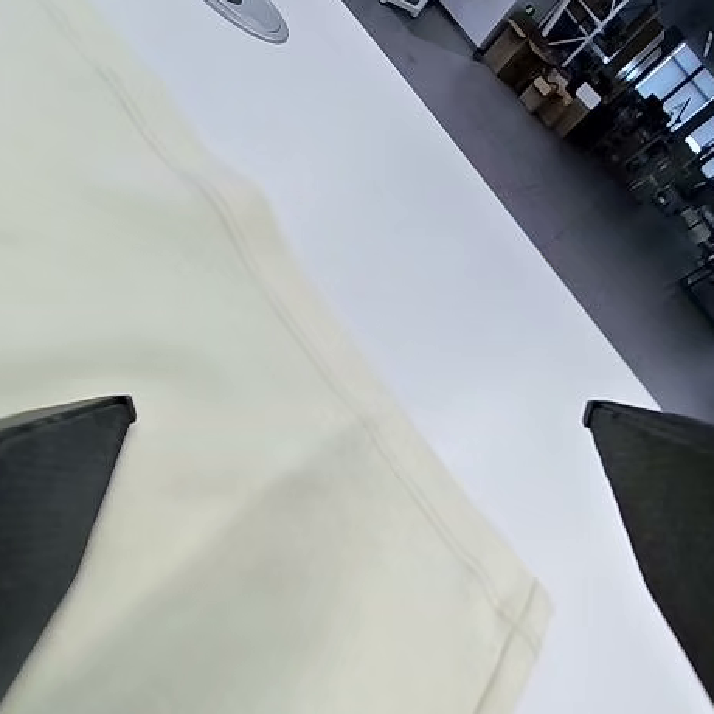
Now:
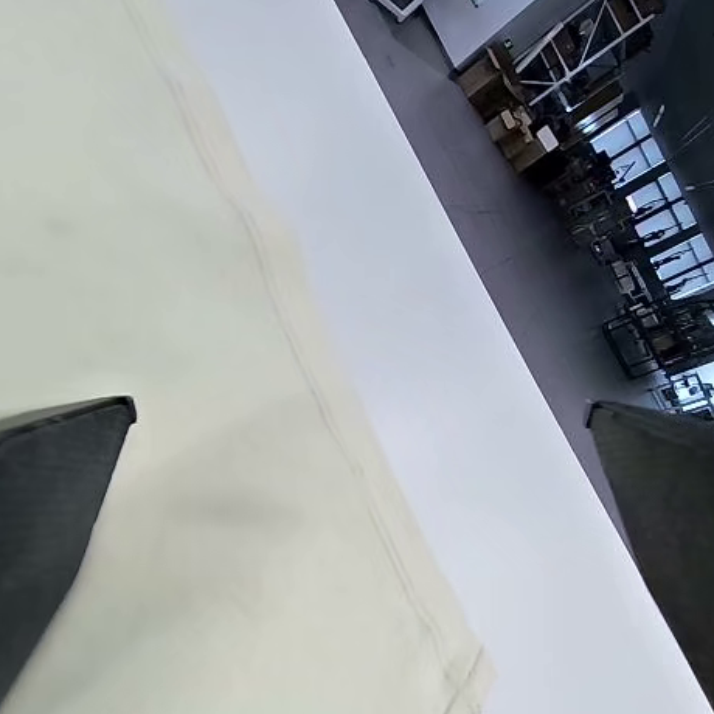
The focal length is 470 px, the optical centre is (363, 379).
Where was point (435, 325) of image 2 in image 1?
[528, 334]
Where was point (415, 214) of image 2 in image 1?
[488, 228]
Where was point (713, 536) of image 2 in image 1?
on the gripper
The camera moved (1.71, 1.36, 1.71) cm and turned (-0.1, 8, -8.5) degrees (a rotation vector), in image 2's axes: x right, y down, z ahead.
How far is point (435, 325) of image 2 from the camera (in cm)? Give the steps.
In image 1: (528, 334)
Lens distortion: small
Without the rotation = (528, 334) rotated by (0.1, -8, 8.5) degrees = (462, 354)
Parallax in y = 354 - 325 = 29 px
Pixels from centre = 354 - 379 = -25 px
Depth = (focal length * move down - pixels from centre * move ahead) / parallax = (470 * 1.36 - (-25) * 1.71) / 29 = (639.2 - (-42.75)) / 29 = 681.95 / 29 = 23.5 cm
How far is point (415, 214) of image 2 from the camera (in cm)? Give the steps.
In image 1: (488, 228)
Lens distortion: small
Without the rotation = (488, 228) rotated by (0.1, -8, 8.5) degrees = (440, 246)
Parallax in y = 246 - 214 = 32 px
Pixels from centre = 246 - 379 = -133 px
Depth = (focal length * move down - pixels from centre * move ahead) / parallax = (470 * 1.36 - (-133) * 1.71) / 32 = (639.2 - (-227.43)) / 32 = 866.63 / 32 = 27.1 cm
